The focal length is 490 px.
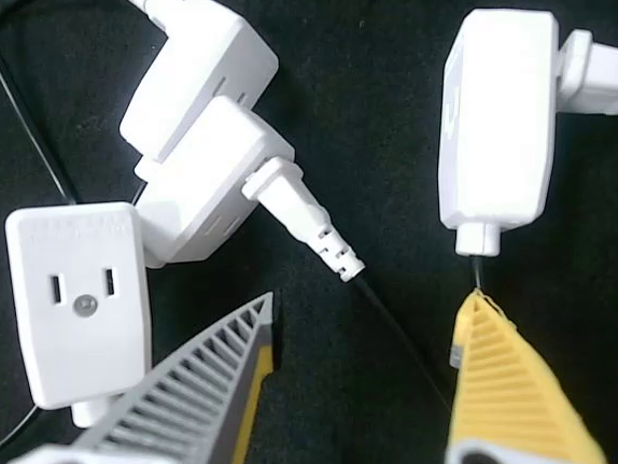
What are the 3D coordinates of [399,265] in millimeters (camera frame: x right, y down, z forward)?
(26, 10, 141)

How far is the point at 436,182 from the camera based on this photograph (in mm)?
141

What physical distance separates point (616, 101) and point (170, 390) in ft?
0.382

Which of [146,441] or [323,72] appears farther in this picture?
[323,72]

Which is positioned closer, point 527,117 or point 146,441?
point 146,441

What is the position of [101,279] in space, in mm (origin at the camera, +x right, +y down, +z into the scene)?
(-51, 12, 120)

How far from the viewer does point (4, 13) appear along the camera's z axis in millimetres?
207

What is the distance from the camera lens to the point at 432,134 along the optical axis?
0.469 feet

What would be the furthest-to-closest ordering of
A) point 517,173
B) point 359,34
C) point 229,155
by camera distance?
point 359,34
point 229,155
point 517,173

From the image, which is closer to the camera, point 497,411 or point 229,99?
point 497,411

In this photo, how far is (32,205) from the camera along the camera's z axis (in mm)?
187

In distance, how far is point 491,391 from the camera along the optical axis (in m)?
0.095

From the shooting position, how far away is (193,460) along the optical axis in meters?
0.077

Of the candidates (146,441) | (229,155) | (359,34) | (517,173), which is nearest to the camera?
(146,441)

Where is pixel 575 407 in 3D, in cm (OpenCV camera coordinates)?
(6.6, 4.4, 12.4)

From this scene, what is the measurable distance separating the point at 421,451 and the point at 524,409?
0.170ft

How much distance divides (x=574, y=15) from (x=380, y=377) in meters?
0.113

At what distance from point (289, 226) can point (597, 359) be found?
0.277 ft

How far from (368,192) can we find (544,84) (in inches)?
2.19

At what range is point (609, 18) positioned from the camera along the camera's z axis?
0.435 feet

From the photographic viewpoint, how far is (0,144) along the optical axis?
0.197 m

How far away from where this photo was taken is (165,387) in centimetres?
9.2

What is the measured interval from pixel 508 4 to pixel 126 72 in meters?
0.131
